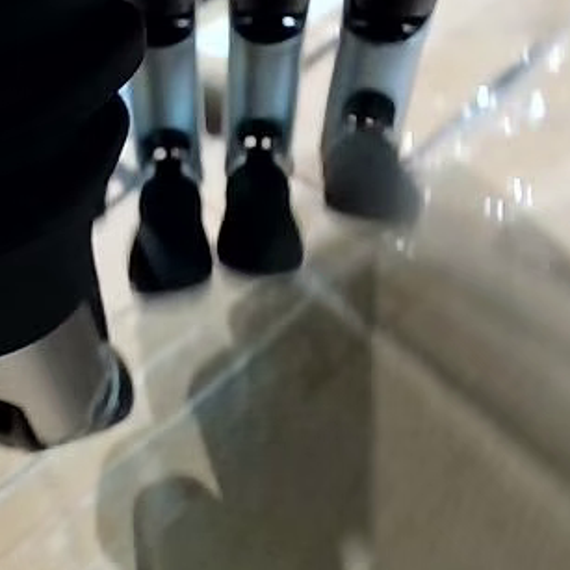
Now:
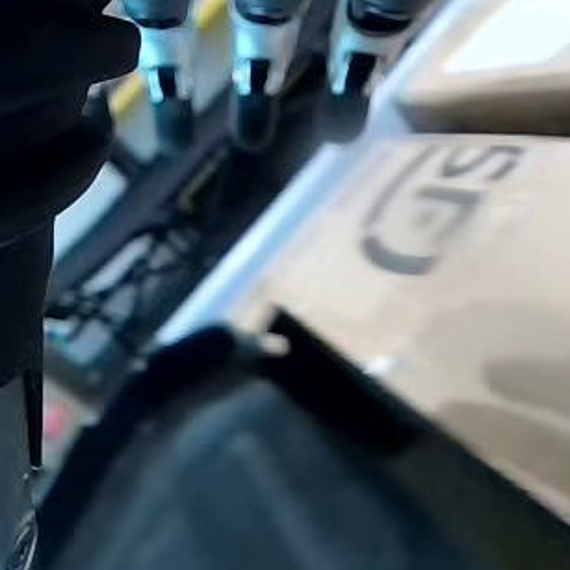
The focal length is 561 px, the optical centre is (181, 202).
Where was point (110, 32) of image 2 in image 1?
on the gripper
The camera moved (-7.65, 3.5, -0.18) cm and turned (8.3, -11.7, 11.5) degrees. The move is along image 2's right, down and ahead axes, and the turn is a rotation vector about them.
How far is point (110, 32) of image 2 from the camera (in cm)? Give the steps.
Same point in image 1: it moves with the camera, so can't triangulate
Depth by eye ≈ 6.2 cm
